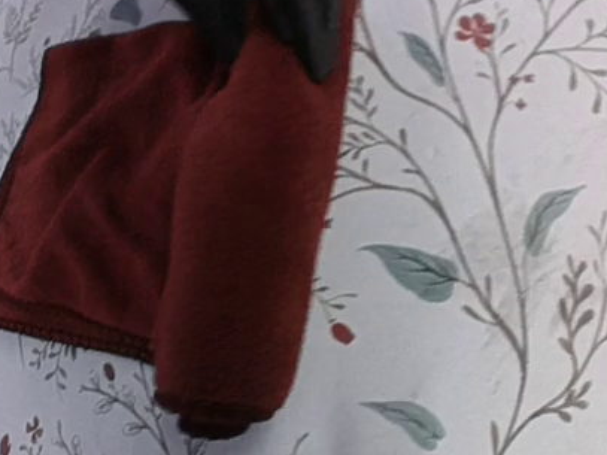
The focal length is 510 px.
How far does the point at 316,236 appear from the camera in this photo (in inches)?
5.54

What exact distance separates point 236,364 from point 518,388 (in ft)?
0.263

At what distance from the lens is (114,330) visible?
0.183m

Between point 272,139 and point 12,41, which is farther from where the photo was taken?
point 12,41

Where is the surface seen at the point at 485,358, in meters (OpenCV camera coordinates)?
(0.053, 0.037, 0.138)

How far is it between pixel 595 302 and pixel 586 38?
89 millimetres

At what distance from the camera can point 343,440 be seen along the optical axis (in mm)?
146

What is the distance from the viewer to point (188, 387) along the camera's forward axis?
113 mm

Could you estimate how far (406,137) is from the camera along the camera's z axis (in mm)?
166

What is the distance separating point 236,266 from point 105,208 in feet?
0.320

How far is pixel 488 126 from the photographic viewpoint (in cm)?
15.6

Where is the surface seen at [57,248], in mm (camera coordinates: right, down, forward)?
(-104, 8, 197)

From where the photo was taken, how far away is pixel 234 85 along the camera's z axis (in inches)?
5.41

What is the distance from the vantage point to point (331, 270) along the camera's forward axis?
0.164 m

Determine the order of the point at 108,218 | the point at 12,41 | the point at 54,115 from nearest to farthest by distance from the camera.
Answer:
the point at 108,218
the point at 54,115
the point at 12,41

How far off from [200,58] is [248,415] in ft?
0.462

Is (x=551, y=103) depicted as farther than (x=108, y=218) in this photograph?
No

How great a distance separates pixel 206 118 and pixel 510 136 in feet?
0.309

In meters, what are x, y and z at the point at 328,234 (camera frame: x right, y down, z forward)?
(0.008, 0.002, 0.167)

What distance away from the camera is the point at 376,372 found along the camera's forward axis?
0.149 m

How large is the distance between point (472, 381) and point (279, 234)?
7.0 centimetres

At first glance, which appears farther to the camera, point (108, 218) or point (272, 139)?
point (108, 218)

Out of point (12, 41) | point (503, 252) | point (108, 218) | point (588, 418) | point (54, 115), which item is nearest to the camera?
point (588, 418)
